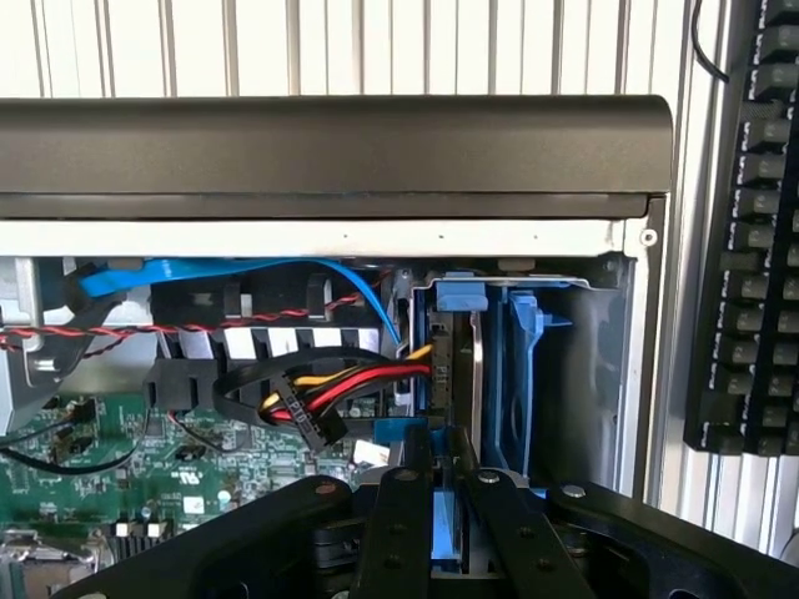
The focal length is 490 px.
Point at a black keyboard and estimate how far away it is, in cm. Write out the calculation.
Position in the image: (742, 408)
Edge pixels: (741, 66), (741, 452)
Span in pixels = 452 - 66 = 386 px
Actual span: about 22.9 cm
Distance = focal length * actual span / span in pixels = 490 * 22.9 / 386 = 29.1 cm
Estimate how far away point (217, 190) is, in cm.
14.5
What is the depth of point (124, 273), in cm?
16.3
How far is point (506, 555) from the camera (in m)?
0.076
